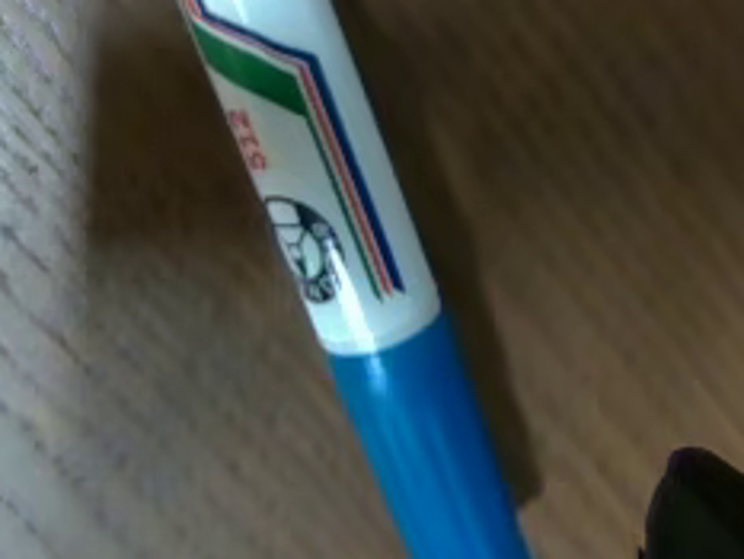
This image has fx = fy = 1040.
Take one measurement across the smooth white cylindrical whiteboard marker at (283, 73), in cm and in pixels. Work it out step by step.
True span ≈ 1.4 cm
Edge pixels: (220, 100), (347, 47)
Span in pixels = √((347 − 220)² + (100 − 47)²) = 138 px
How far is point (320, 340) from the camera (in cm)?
11.9
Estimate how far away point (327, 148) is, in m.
0.109
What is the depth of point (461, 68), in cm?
12.4
